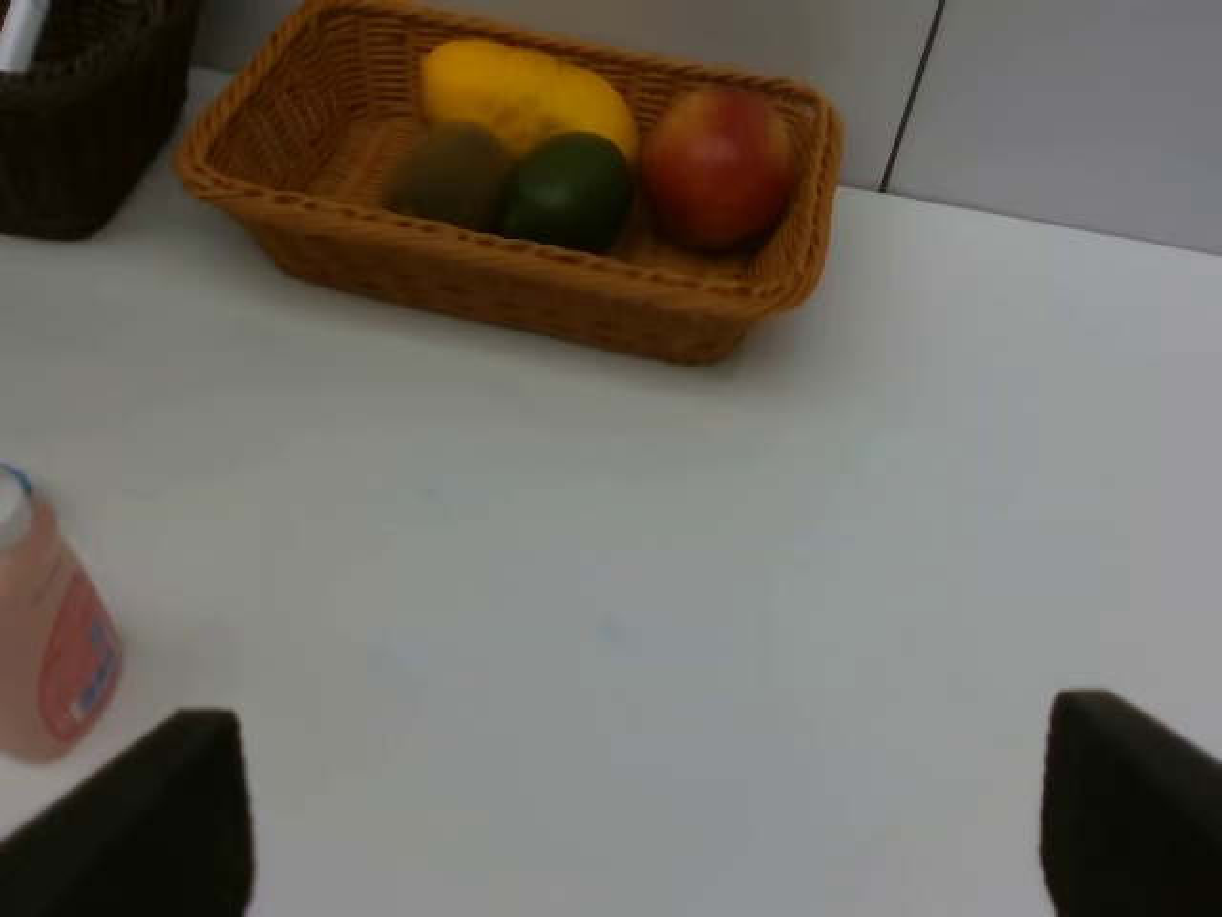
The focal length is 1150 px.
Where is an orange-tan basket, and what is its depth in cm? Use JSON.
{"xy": [294, 151], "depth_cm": 61.0}
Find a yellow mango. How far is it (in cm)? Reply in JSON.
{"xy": [531, 96], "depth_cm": 60.5}
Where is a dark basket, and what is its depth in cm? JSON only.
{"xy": [90, 113], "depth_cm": 53.0}
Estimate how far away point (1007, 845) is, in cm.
40.9
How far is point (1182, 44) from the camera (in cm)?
58.4
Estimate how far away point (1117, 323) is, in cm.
62.1
